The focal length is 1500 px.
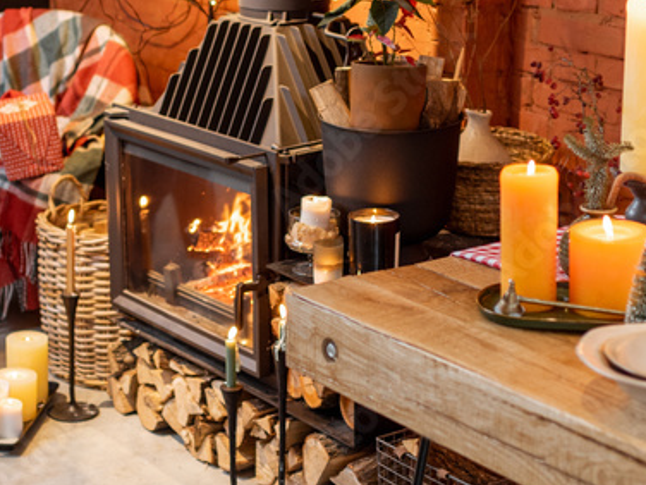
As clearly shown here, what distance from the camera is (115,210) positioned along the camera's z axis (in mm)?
3381

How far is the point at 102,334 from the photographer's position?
3.65 meters

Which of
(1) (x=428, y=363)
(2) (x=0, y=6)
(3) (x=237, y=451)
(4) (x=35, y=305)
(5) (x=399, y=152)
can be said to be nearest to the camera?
(1) (x=428, y=363)

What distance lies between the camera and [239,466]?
3.22 m

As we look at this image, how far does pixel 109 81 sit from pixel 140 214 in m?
0.95

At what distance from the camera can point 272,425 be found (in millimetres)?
3086

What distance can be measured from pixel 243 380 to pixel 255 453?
202 mm

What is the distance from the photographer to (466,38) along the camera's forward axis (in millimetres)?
3296

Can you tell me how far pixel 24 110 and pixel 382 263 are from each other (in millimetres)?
1634

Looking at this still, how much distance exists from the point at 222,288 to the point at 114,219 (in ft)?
1.11

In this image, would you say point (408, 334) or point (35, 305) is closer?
point (408, 334)

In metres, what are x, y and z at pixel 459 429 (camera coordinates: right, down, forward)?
(0.16, 0.22, 1.81)

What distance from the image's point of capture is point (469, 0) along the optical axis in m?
2.97

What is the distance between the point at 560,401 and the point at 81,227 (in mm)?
2163

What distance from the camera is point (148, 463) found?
10.7ft

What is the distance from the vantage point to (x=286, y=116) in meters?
2.96

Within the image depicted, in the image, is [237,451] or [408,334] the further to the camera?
[237,451]

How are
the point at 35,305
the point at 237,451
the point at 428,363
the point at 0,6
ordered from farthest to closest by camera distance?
the point at 0,6
the point at 35,305
the point at 237,451
the point at 428,363

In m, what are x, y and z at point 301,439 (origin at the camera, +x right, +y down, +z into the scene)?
(-0.05, 0.40, 3.05)

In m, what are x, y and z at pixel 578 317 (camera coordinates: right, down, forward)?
(0.31, 0.09, 1.90)

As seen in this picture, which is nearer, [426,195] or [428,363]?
[428,363]

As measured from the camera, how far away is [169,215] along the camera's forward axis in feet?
11.0

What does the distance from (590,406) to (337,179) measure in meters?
1.11
